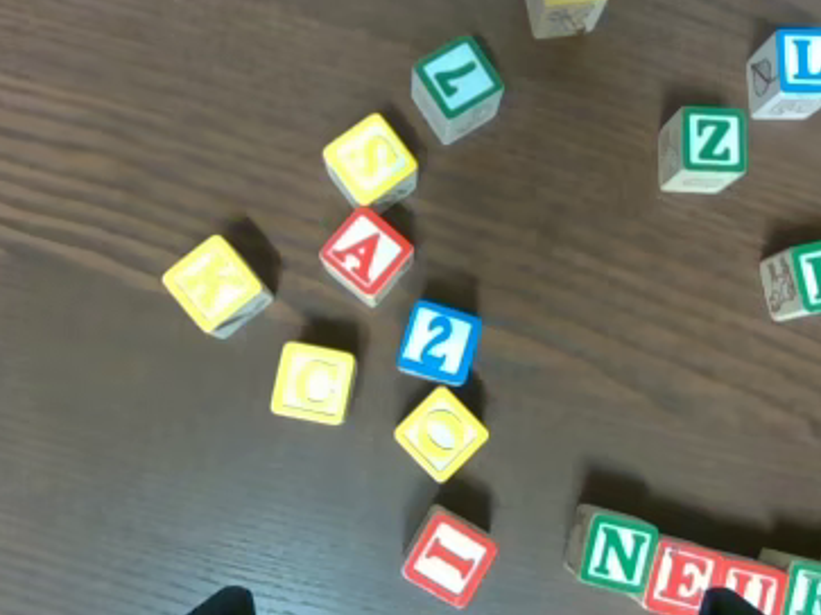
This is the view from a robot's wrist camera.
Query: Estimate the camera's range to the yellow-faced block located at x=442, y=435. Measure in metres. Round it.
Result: Roughly 0.31 m
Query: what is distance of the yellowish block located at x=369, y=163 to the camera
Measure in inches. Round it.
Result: Roughly 12 in
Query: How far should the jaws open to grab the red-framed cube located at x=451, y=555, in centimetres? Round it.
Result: Roughly 3 cm
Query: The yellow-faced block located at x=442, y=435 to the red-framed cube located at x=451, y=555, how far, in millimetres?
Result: Roughly 50 mm
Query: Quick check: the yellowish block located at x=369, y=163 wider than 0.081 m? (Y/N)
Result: N
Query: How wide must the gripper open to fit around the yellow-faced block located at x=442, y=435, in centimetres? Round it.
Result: Roughly 3 cm
